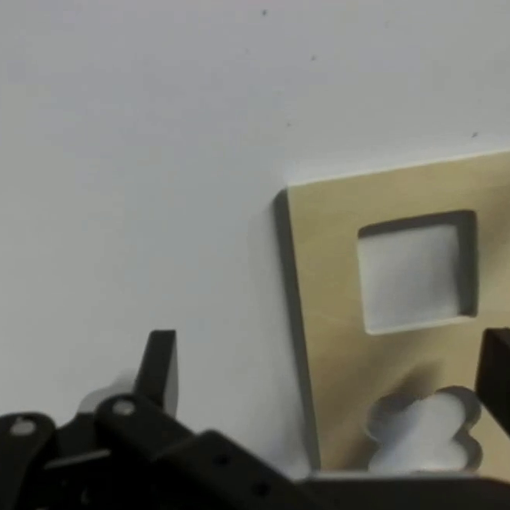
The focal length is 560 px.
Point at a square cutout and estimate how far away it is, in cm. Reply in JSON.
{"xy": [416, 251], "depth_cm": 16.9}
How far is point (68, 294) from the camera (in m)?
0.17
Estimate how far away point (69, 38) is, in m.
0.15
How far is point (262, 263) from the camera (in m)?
0.17
